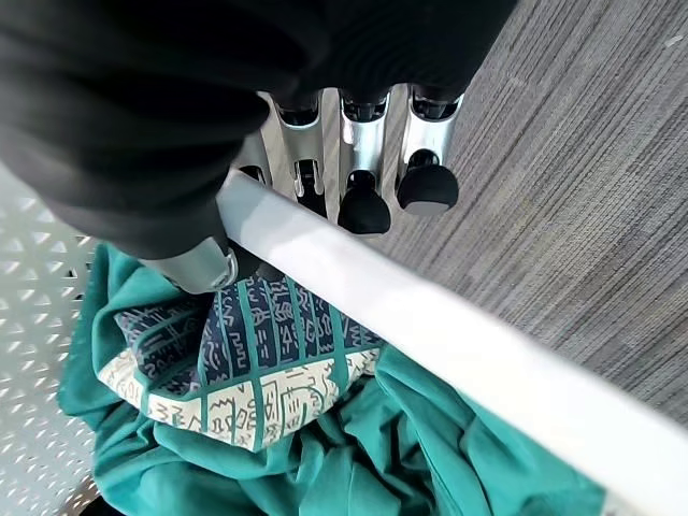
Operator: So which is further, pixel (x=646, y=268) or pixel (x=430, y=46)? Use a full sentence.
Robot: Given pixel (x=646, y=268) and pixel (x=430, y=46), the farther one from the lens is pixel (x=646, y=268).
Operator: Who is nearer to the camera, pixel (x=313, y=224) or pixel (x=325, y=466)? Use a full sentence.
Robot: Of pixel (x=313, y=224) and pixel (x=325, y=466), the one in front from the camera's view is pixel (x=313, y=224).
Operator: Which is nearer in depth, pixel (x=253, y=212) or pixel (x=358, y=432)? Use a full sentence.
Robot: Between pixel (x=253, y=212) and pixel (x=358, y=432), the one closer to the camera is pixel (x=253, y=212).
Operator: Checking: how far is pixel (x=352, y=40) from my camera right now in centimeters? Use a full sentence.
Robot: Relative to the camera, pixel (x=352, y=40) sits at a depth of 6.2 cm.
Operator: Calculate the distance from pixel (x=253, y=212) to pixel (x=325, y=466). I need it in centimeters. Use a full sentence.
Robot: The straight-line distance between pixel (x=253, y=212) and pixel (x=325, y=466) is 11.8 cm.
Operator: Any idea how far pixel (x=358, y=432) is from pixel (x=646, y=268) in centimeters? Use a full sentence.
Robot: The actual distance between pixel (x=358, y=432) and pixel (x=646, y=268) is close to 70.8 cm.
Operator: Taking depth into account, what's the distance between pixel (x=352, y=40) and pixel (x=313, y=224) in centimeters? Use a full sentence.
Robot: As the crow flies, pixel (x=352, y=40) to pixel (x=313, y=224) is 4.1 cm.
